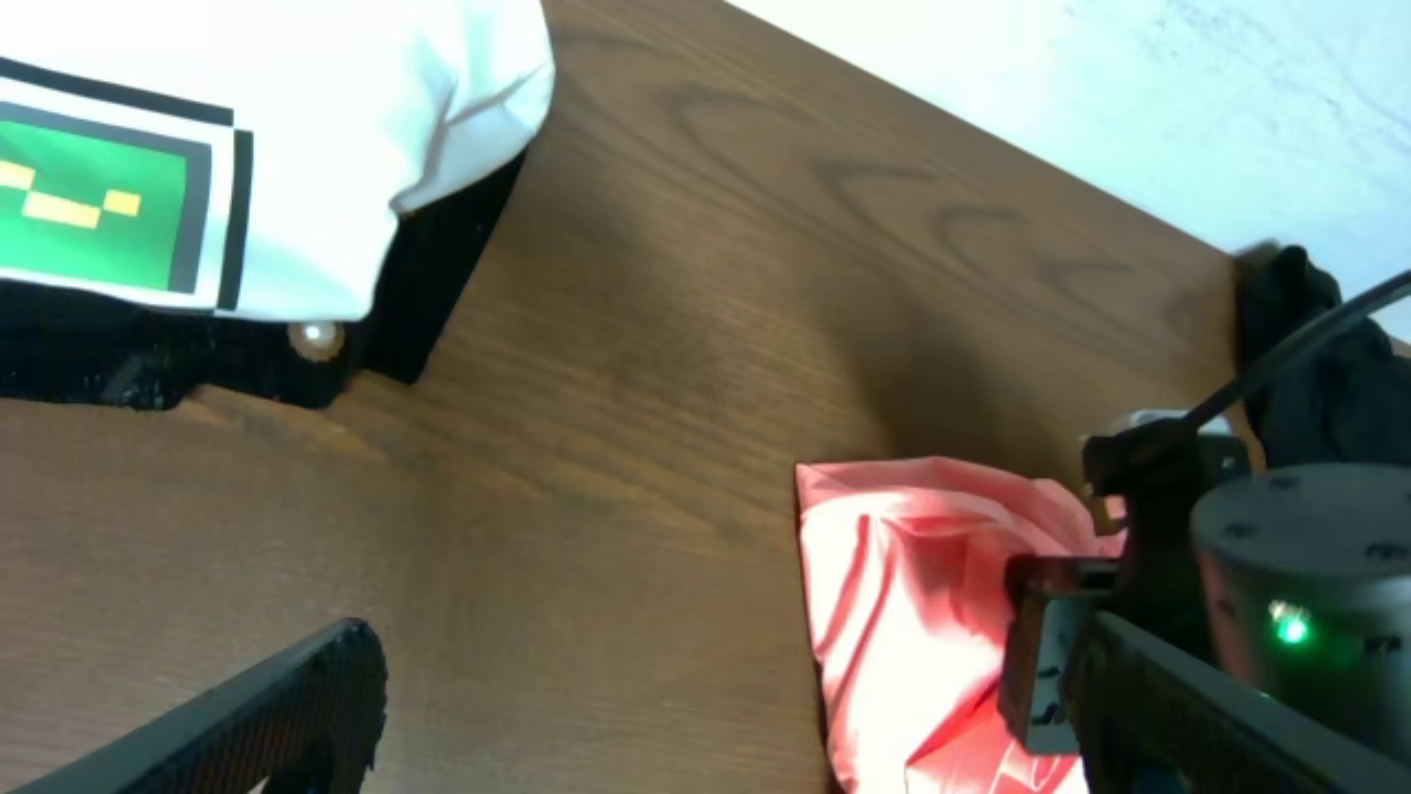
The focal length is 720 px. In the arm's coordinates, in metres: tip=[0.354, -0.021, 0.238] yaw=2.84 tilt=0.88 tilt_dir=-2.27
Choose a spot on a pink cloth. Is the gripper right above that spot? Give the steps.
Pink cloth: at (918, 526)
Spot straight below the gripper: (464, 643)
Error right in the picture: about 0.211 m
Error up in the picture: about 0.060 m
Picture right, in the arm's axes = (cos(yaw), sin(yaw)) = (cos(2.84), sin(2.84)) = (-0.955, 0.297)
Picture up, in the arm's axes = (-sin(yaw), cos(yaw)) = (-0.297, -0.955)
Move = error right * picture right + error up * picture up = 0.211 * (-0.955, 0.297) + 0.060 * (-0.297, -0.955) = (-0.219, 0.005) m
New position = tip + move = (0.354, -0.021) + (-0.219, 0.005) = (0.135, -0.016) m
Length of the move = sqrt((-0.219)^2 + 0.005^2) = 0.219 m
Lined up (within 0.02 m)? 0.219 >= 0.02, so no
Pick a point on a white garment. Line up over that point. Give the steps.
White garment: at (384, 95)
Spot straight below the gripper: (464, 643)
Error right in the picture: about -0.064 m
Error up in the picture: about 0.191 m
Picture right, in the arm's axes = (cos(yaw), sin(yaw)) = (cos(2.84), sin(2.84)) = (-0.955, 0.297)
Picture up, in the arm's axes = (-sin(yaw), cos(yaw)) = (-0.297, -0.955)
Move = error right * picture right + error up * picture up = -0.064 * (-0.955, 0.297) + 0.191 * (-0.297, -0.955) = (0.004, -0.201) m
New position = tip + move = (0.354, -0.021) + (0.004, -0.201) = (0.358, -0.222) m
Length of the move = sqrt(0.004^2 + (-0.201)^2) = 0.201 m
Lined up to begin with (within 0.02 m)? 0.201 >= 0.02, so no
